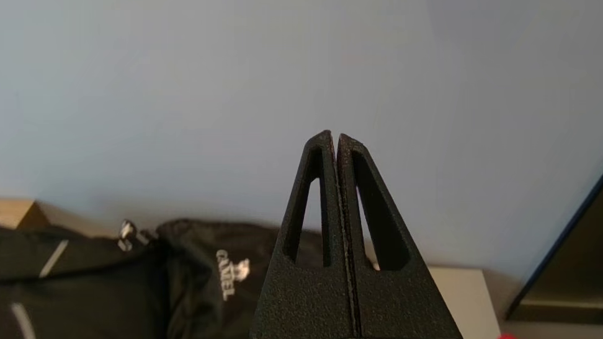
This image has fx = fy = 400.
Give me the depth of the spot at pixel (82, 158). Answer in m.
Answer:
Approx. 0.692 metres.
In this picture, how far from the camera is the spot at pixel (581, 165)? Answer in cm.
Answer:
Approx. 64.7 centimetres.
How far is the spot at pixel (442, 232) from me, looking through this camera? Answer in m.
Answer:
Approx. 0.776 metres.
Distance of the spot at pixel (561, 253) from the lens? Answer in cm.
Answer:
Approx. 83.5 centimetres.
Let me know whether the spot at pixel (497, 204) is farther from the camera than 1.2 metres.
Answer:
No.
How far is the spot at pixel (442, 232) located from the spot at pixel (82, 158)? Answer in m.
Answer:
Approx. 0.667 metres.
